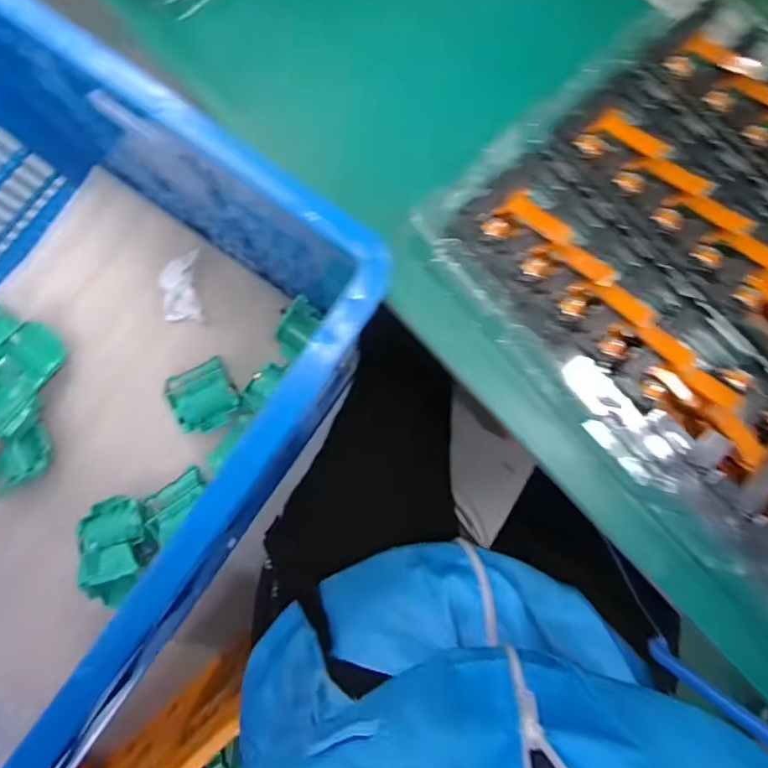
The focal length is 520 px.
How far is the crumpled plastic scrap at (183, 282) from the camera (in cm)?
66.9
